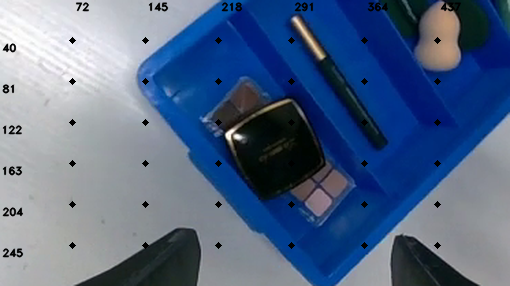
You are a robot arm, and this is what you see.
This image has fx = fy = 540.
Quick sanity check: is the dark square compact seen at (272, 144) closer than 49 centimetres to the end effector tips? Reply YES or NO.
YES

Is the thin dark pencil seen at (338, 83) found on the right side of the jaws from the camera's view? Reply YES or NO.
YES

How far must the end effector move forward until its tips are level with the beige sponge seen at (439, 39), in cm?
Close to 28.9 centimetres.

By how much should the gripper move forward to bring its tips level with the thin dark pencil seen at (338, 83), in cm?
25.6 centimetres along the approach axis.

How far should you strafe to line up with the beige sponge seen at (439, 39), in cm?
10.7 centimetres to the right, approximately.

